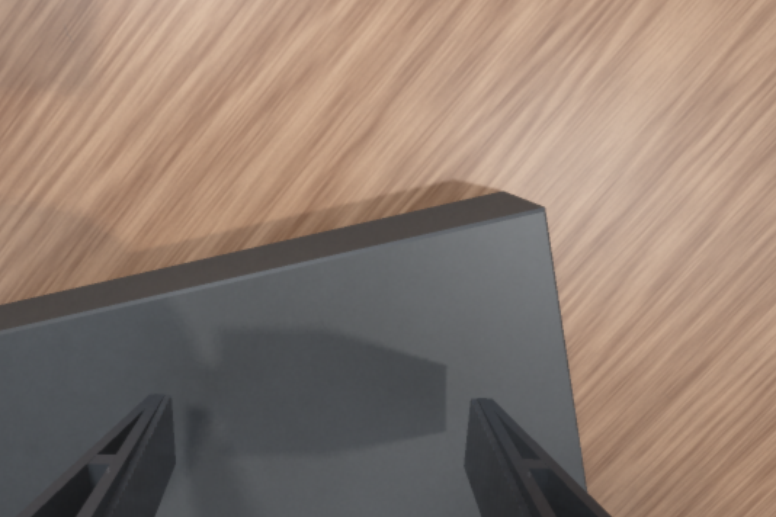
planar TCP move to point 15,289 - left by 8.6 cm / up by 1.7 cm
axial distance tip to point 15,289 - 3.7 cm
lateral correction for point 692,37 - right
remaining stroke from the jaw tips to point 692,37 - 4.7 cm
